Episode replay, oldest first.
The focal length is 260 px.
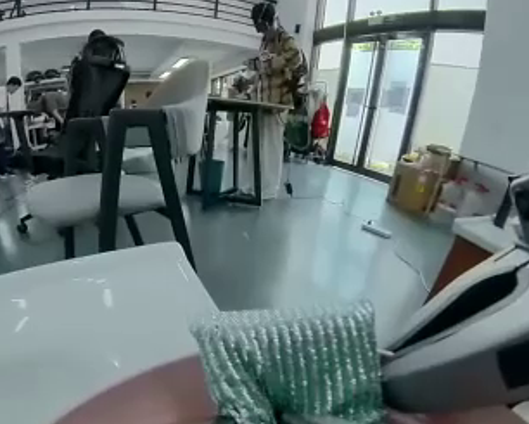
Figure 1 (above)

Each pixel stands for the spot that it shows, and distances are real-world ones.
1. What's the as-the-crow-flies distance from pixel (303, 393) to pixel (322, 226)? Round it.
~185 cm
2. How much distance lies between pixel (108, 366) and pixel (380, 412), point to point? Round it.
~17 cm
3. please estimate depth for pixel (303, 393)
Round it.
~9 cm
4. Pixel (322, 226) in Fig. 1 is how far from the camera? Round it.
~190 cm
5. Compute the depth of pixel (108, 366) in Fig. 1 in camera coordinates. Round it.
~13 cm
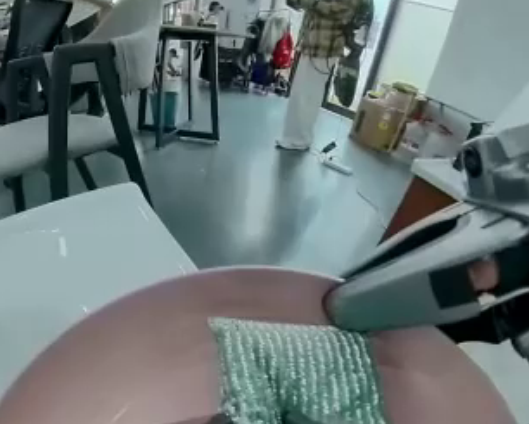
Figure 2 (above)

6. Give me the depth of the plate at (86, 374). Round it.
~9 cm
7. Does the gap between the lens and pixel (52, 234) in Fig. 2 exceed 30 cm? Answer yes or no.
No
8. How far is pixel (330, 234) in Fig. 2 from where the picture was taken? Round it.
~127 cm
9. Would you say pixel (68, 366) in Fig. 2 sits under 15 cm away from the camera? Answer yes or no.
Yes
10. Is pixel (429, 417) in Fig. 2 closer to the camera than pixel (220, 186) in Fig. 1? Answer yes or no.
Yes
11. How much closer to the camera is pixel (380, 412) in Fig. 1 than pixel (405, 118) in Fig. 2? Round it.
249 cm
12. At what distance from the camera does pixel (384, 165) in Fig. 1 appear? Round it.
~415 cm
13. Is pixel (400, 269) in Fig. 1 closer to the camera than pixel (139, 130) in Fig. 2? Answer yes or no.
Yes
